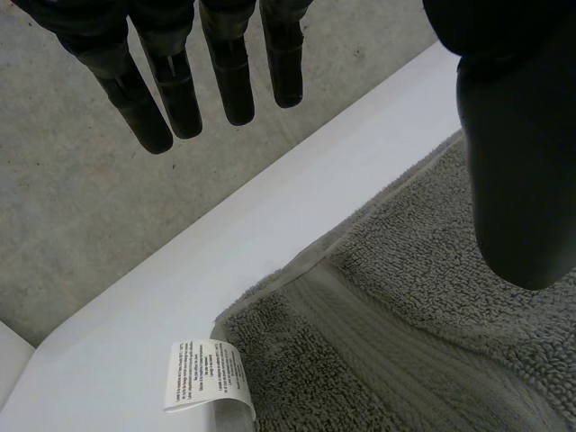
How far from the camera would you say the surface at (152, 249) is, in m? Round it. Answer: about 0.62 m
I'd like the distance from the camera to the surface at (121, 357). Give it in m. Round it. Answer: about 0.35 m
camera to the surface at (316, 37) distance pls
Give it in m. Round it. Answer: about 0.66 m
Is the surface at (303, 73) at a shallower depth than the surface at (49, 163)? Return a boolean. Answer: false
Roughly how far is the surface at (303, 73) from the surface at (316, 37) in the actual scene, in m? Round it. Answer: about 0.07 m
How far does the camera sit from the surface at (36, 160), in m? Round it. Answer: about 0.53 m
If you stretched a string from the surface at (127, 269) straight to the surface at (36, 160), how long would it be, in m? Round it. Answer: about 0.22 m
